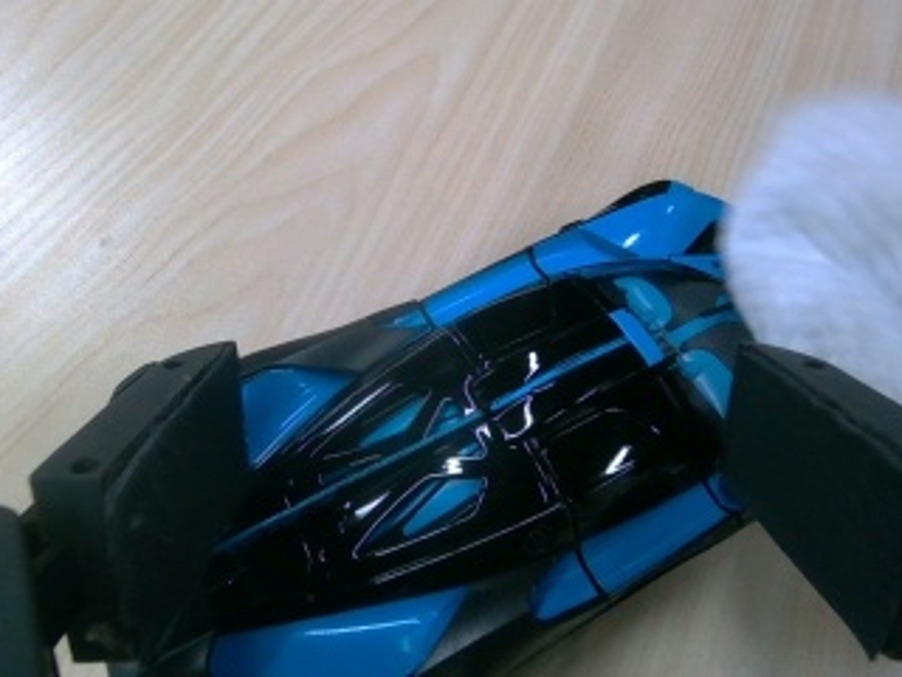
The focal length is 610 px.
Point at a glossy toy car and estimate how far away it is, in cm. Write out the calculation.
Pixel: (486, 444)
Edge pixels: (409, 306), (546, 625)
Span in the image = √((546 − 409)² + (625 − 306)²) = 347 px
True span ≈ 5.7 cm
Distance = focal length × true span / span in the image = 610 × 5.7 / 347 = 10.0 cm
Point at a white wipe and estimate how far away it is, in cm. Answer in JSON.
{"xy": [863, 308], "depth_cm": 10.0}
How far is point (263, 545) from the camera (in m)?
0.081
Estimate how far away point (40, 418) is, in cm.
13.1
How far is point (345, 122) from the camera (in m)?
0.178
